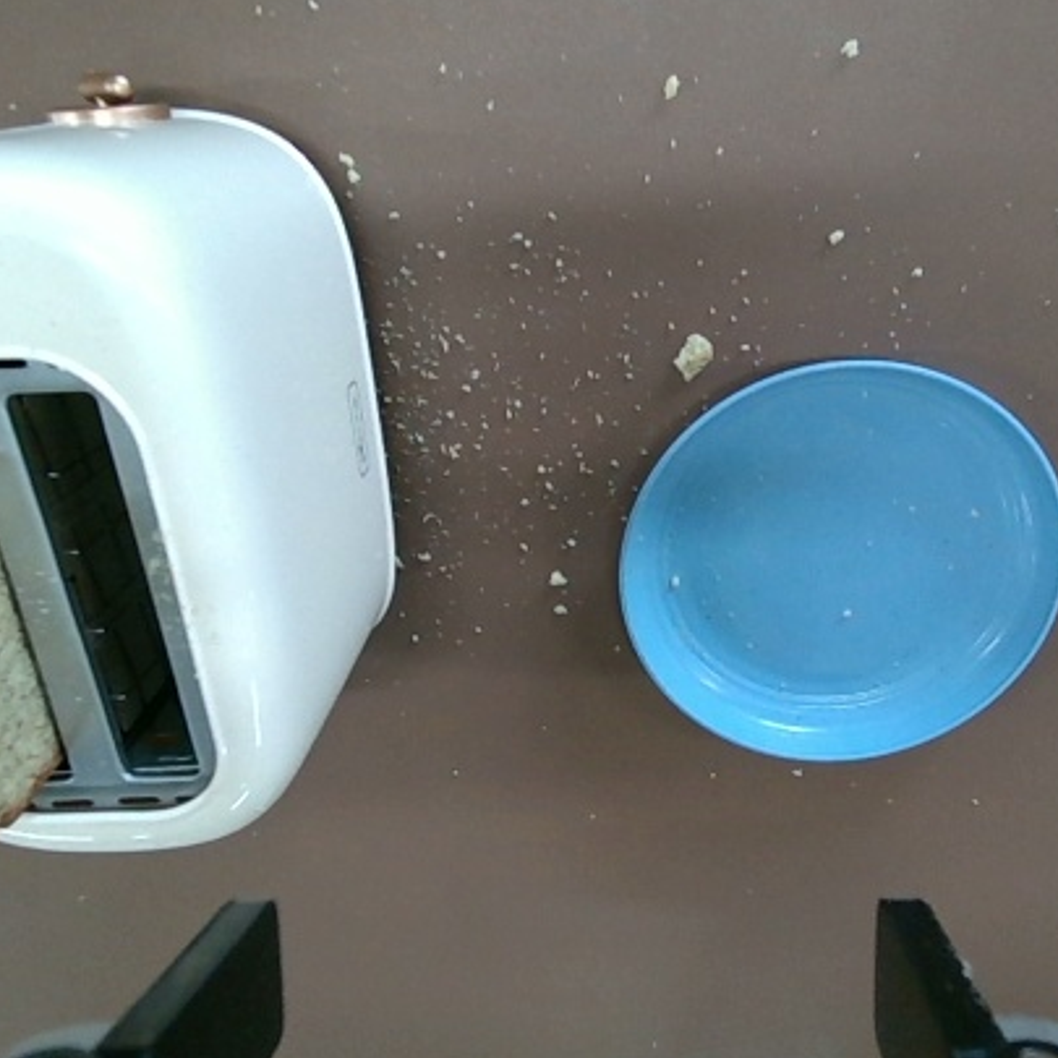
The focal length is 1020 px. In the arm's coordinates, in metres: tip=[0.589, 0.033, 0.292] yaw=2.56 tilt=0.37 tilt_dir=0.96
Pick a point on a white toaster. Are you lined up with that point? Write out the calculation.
White toaster: at (194, 424)
Spot straight below the gripper: (624, 374)
Gap right in the image ≈ -0.113 m
Gap up in the image ≈ 0.037 m (measured parallel to the ground, though from here the point appears below the landing spot)
Image right, in the arm's axes = (cos(yaw), sin(yaw)) = (cos(2.56), sin(2.56)) = (-0.836, 0.549)
Image up, in the arm's axes = (-sin(yaw), cos(yaw)) = (-0.549, -0.836)
Move = gap right × image right + gap up × image up = -0.113 × (-0.836, 0.549) + 0.037 × (-0.549, -0.836) = (0.074, -0.093) m
Goal = tip + move = (0.589, 0.033) + (0.074, -0.093) = (0.663, -0.060) m
Distance to move = √(0.074² + (-0.093)²) = 0.119 m
Lined up (within 0.02 m)? 0.119 ≥ 0.02, so no
